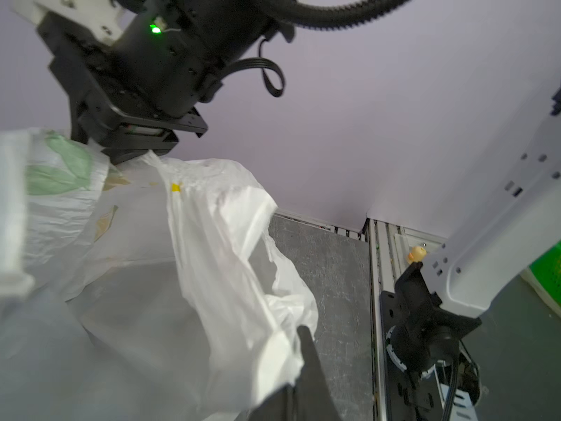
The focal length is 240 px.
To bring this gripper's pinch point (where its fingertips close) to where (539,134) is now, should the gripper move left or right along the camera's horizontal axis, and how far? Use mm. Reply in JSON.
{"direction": "right", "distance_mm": 211}

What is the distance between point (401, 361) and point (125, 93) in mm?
422

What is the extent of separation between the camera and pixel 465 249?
0.750 ft

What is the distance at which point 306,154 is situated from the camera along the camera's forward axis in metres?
0.563

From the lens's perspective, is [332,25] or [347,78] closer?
[332,25]

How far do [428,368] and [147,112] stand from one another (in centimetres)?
42.6

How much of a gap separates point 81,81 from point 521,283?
760 millimetres

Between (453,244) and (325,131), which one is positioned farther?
(325,131)

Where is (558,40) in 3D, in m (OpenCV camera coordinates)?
(0.457, -0.261, 0.365)

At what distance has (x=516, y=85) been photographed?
40.6cm

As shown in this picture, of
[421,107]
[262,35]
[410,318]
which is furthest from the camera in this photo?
[421,107]

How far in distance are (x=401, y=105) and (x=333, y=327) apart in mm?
415

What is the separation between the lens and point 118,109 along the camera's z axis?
5.25 inches

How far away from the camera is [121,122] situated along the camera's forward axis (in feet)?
0.464

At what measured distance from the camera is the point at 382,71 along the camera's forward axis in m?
0.444

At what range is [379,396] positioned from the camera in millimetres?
315

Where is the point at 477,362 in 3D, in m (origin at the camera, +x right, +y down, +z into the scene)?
(0.308, 0.221, 0.359)

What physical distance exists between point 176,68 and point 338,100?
1.343 feet

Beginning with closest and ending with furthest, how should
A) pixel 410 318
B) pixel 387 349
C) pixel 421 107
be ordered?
1. pixel 410 318
2. pixel 387 349
3. pixel 421 107

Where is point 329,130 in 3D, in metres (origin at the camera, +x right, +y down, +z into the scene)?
(0.110, -0.167, 0.523)

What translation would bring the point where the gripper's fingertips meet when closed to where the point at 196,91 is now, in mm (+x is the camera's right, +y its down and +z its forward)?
(-60, -126, 68)

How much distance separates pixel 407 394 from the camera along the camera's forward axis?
1.017ft

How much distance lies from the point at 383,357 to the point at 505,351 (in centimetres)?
21.6

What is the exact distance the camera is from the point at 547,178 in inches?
6.88

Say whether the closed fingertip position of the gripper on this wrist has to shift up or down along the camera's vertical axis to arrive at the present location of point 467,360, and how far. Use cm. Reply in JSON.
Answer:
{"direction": "down", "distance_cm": 16.5}

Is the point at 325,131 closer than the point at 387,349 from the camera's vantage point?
No

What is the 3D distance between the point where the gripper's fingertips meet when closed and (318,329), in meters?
0.313
